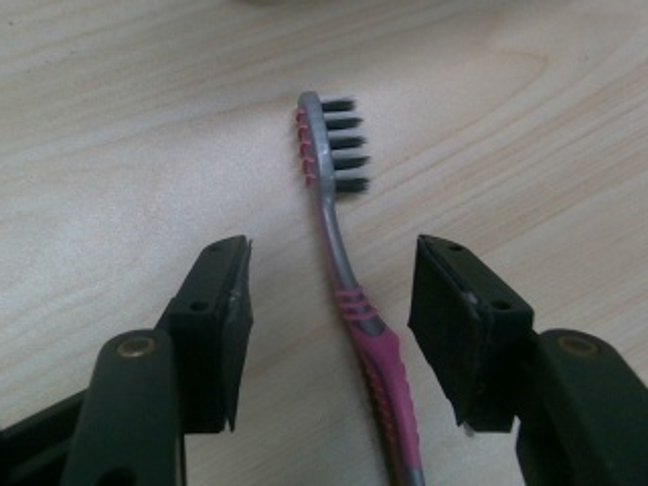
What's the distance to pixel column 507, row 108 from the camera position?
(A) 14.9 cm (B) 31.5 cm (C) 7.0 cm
(A) 14.9 cm
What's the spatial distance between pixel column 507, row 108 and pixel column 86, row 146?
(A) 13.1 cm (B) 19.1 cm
(A) 13.1 cm
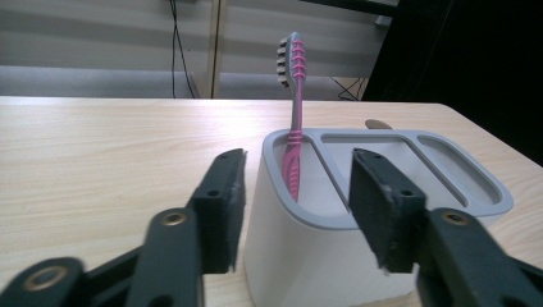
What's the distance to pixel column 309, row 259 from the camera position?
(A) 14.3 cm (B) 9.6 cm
(A) 14.3 cm
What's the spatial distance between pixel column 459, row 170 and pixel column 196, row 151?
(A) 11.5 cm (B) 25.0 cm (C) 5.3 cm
(B) 25.0 cm
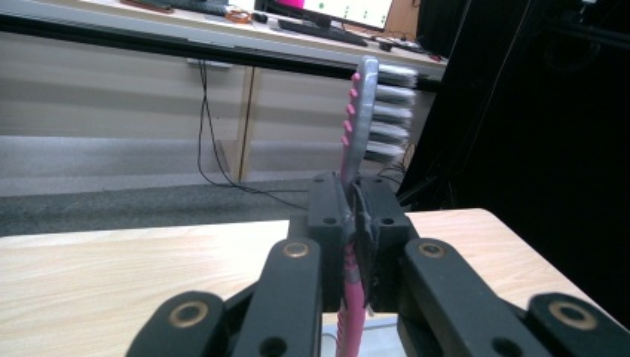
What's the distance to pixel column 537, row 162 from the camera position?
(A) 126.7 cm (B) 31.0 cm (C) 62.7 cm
(A) 126.7 cm
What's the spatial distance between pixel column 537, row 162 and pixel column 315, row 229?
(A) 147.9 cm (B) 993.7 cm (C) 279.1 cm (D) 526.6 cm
(A) 147.9 cm
